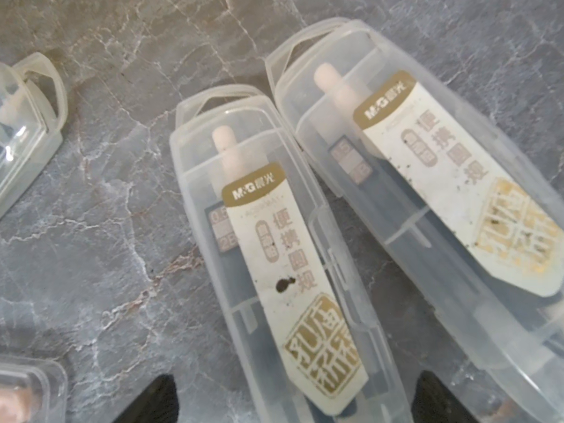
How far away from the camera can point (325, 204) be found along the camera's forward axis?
0.372ft

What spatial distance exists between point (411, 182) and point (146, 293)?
106mm

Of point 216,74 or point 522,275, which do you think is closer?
point 522,275

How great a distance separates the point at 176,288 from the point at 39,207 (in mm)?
74

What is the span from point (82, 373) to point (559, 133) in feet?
0.633

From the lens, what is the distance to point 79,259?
0.134 meters

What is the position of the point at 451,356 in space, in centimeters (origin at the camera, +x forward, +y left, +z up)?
(10.1, -5.5, -4.4)

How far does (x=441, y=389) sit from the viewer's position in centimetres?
8.4

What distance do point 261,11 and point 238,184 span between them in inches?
2.76

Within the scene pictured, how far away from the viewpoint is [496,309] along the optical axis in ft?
0.317

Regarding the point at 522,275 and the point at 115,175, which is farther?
the point at 115,175

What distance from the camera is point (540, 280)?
3.43 inches

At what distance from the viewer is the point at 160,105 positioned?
0.441 ft

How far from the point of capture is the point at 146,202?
131mm

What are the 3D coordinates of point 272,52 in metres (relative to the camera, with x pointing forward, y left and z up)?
(0.127, 0.004, 0.059)

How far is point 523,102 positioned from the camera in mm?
105

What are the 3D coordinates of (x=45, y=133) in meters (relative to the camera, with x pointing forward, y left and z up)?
(0.135, 0.099, 0.030)

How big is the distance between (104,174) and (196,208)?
0.050m

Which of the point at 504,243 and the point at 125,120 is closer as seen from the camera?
the point at 504,243

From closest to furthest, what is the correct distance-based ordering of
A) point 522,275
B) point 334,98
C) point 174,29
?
1. point 522,275
2. point 334,98
3. point 174,29

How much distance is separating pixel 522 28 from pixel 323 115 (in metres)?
0.072

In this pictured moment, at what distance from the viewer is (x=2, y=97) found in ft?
0.447

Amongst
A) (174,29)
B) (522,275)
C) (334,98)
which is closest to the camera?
(522,275)
